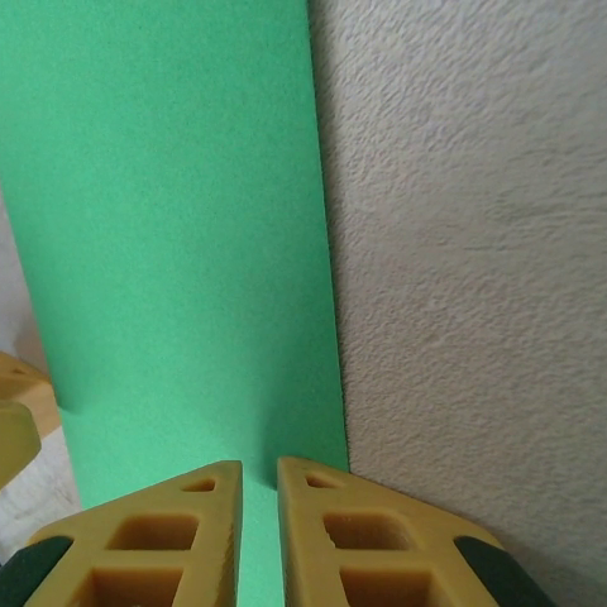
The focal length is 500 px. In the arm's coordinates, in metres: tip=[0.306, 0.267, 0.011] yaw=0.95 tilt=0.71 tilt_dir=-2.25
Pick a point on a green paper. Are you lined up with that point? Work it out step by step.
Green paper: pixel (153, 129)
Going straight down, the gripper lands at: (269, 476)
Gap right in the image: about -0.023 m
Gap up in the image: about 0.062 m
Image right, in the arm's axes = (cos(yaw), sin(yaw)) = (cos(0.95), sin(0.95)) = (0.582, 0.813)
Image up, in the arm's axes = (-sin(yaw), cos(yaw)) = (-0.813, 0.582)
Move = gap right * image right + gap up * image up = -0.023 * (0.582, 0.813) + 0.062 * (-0.813, 0.582) = (-0.064, 0.017) m
Target = tip + move = (0.306, 0.267) + (-0.064, 0.017) = (0.242, 0.284) m
Length of the move = sqrt((-0.064)^2 + 0.017^2) = 0.066 m
Lined up (within 0.02 m)? 0.066 >= 0.02, so no
